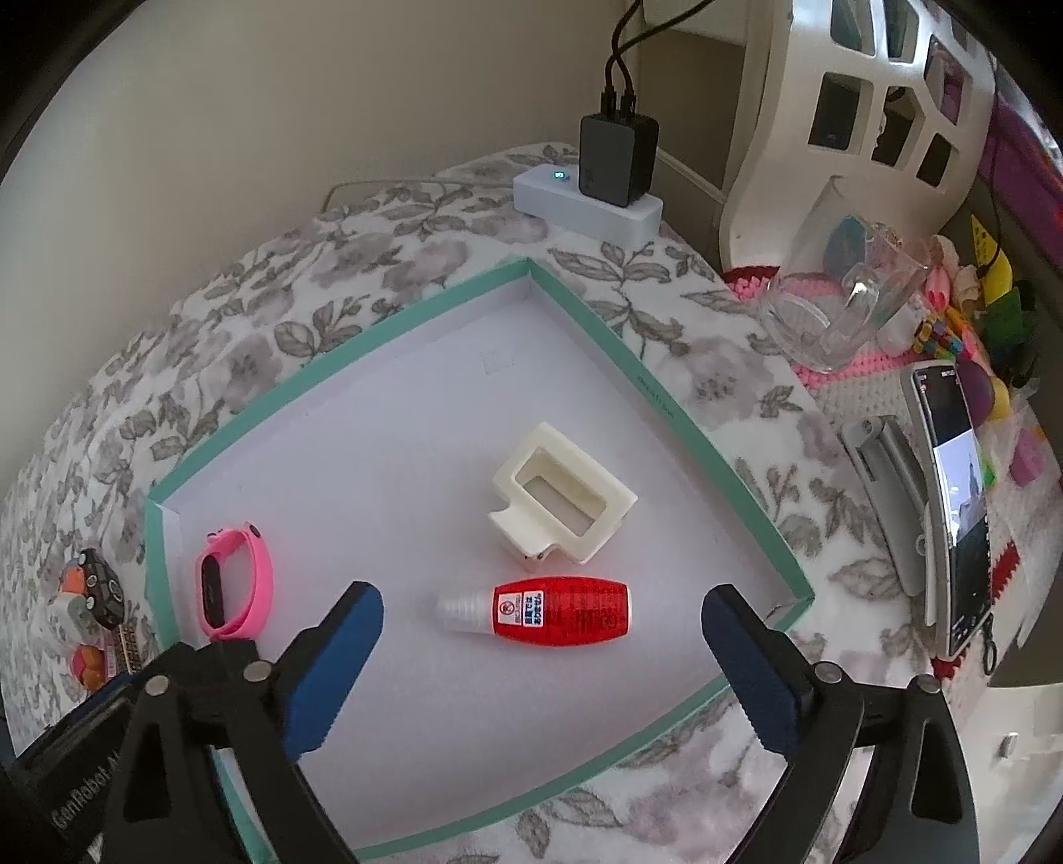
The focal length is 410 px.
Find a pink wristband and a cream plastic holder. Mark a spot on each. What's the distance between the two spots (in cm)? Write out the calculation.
Pink wristband: at (245, 625), depth: about 15.4 cm
Cream plastic holder: at (548, 460), depth: about 16.4 cm
Offset across the image: about 17.0 cm
Depth offset = 16.4 - 15.4 = 1.0 cm
Total distance = sqrt(offset across the image^2 + depth offset^2) = sqrt(17.0^2 + 1.0^2) = 17.0 cm
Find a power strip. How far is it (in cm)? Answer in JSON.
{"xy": [548, 193], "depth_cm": 26.1}
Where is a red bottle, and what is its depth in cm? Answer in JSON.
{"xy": [540, 610], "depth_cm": 14.7}
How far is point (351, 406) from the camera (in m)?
0.215
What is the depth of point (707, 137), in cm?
27.1
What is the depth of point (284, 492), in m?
0.197
